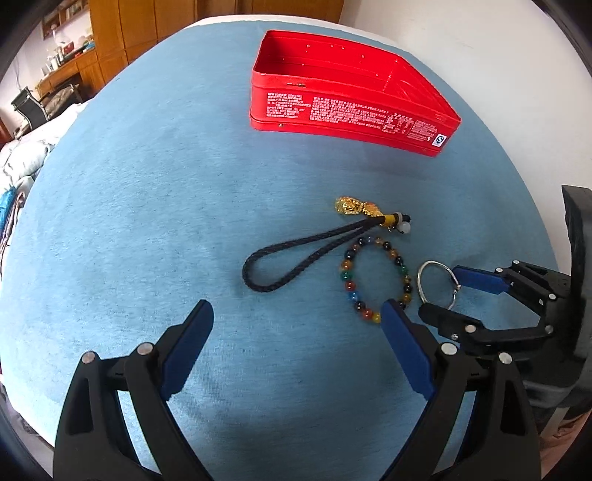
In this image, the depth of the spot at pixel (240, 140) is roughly 0.206 meters.
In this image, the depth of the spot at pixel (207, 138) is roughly 0.203 meters.
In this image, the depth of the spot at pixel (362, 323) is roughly 0.146 meters.
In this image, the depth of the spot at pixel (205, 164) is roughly 0.187 meters.
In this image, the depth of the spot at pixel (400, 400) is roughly 0.123 meters.
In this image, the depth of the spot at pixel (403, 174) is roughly 0.221 meters.
